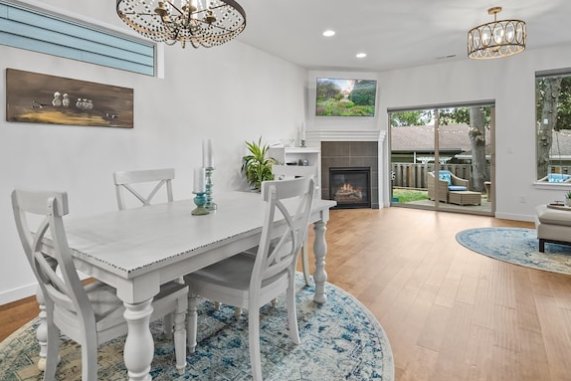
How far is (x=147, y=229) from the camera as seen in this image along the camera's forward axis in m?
1.55

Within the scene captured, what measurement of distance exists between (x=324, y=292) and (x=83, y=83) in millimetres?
2668

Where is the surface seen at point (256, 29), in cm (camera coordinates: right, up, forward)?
(-37, 203, 404)

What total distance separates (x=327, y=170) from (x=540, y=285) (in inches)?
158

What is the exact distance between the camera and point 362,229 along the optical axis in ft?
15.5

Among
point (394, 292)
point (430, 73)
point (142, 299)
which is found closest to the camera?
point (142, 299)

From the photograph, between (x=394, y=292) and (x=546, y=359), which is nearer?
(x=546, y=359)

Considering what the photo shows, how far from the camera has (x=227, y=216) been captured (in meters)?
1.87

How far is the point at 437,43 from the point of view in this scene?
4739 mm

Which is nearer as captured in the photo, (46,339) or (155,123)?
(46,339)

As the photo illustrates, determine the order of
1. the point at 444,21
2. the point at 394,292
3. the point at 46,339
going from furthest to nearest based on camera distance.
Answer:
the point at 444,21
the point at 394,292
the point at 46,339

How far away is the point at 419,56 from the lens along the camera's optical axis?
5.39 m

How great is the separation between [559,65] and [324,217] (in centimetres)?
503

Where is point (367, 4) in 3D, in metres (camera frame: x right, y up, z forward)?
(0.87, 1.98, 3.45)

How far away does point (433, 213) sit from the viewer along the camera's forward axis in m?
5.99

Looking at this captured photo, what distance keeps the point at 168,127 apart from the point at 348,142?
12.5 ft

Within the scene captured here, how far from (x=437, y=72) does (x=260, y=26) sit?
11.9 ft

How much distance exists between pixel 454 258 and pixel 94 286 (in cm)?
333

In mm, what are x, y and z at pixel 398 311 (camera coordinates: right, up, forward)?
(790, -852, 2262)

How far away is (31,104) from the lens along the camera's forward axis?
2.40 metres

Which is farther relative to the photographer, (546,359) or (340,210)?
(340,210)

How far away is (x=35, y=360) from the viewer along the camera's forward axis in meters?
1.67

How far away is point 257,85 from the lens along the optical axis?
15.8 feet
